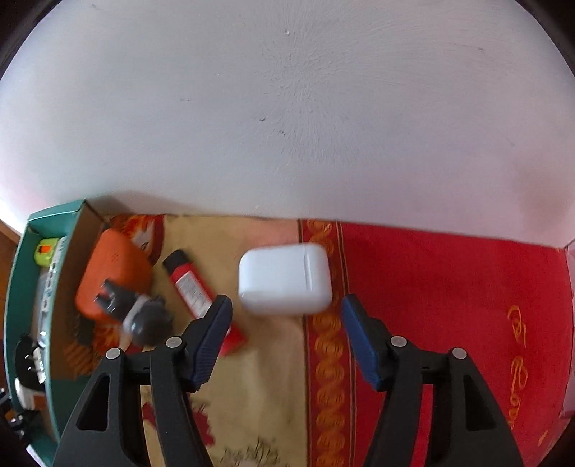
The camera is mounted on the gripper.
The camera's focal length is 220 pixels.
Question: Given the white earbud case at 284,278 and point 355,69, return the one closer to the camera.
Answer: Point 355,69

Question: 30 centimeters: is the red tube at 201,298 farther than that from the camera?
Answer: No

Question: Ranking the orange pouch at 113,276 and the white wall at 287,107 by distance from the camera, which comes out farther?
Answer: The orange pouch

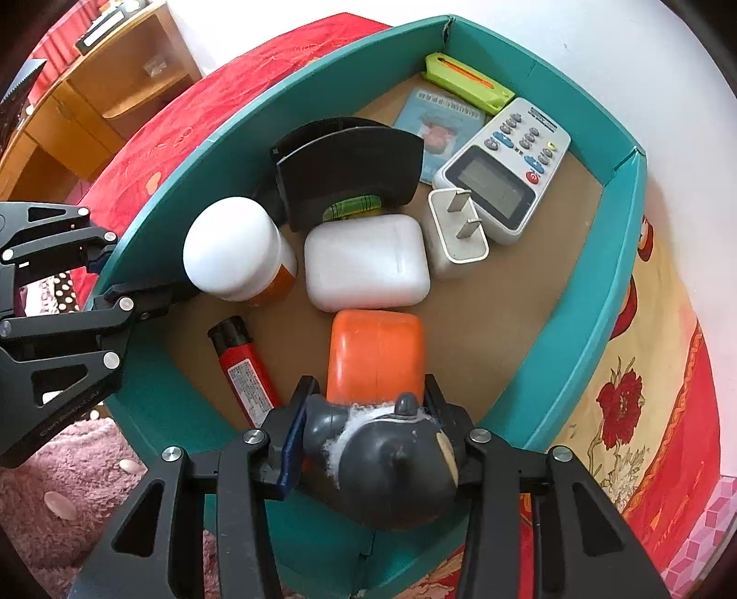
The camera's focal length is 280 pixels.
Question: Given the white case at 366,263 and the orange-bodied toy at 376,355, return the one closer to the camera.
Answer: The orange-bodied toy

Question: 30 centimeters: is point 528,147 farther than that from the camera?
Answer: No

Question: Ranking point 529,151 and point 459,257 by distance from the camera, which comes out farther?
Answer: Point 529,151

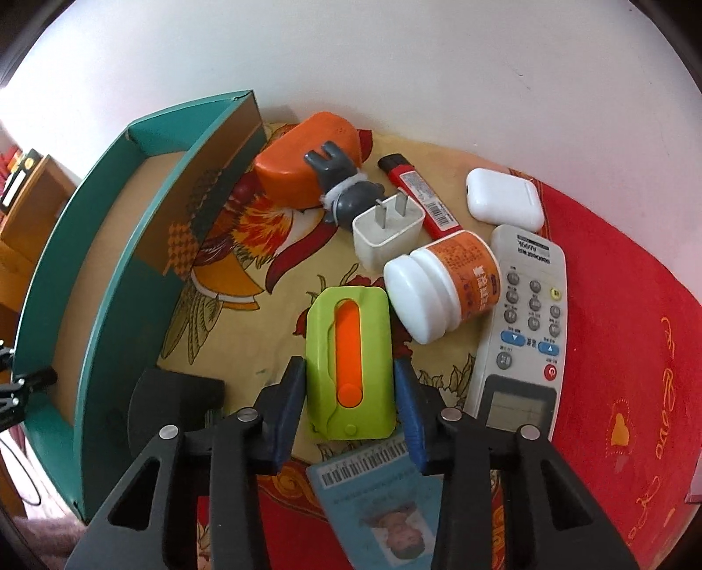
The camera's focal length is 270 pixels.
Question: Given the yellow patterned cloth at 246,324 and the pill bottle at 443,289, return the one closer to the camera.
Answer: The pill bottle

Question: 6 centimeters: is point 310,144 farther than that from the camera?
Answer: Yes

Question: Ranking point 393,371 and point 352,219 by distance from the camera, which comes out farther?
Answer: Point 352,219

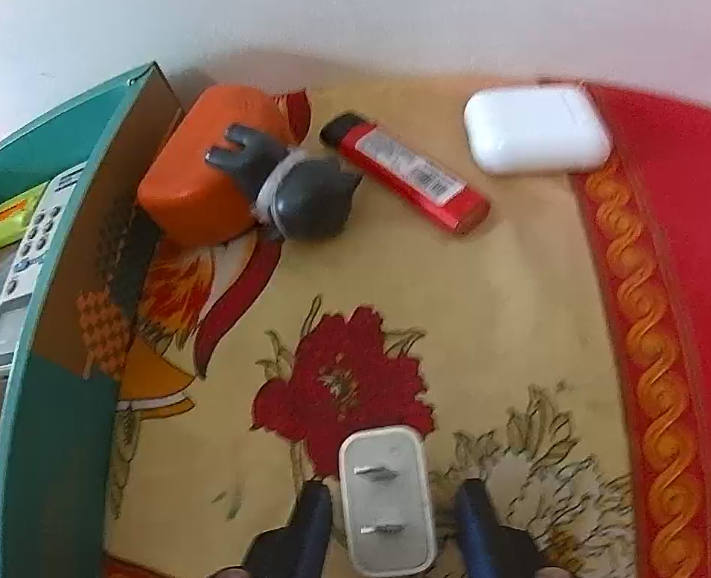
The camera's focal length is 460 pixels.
Question: Given the white charger plug at 389,501 and the orange block at 206,185, return the one closer to the camera.
Answer: The white charger plug

Question: 30 centimeters: is the floral mat at 545,322 farther than that from the camera?
Answer: No

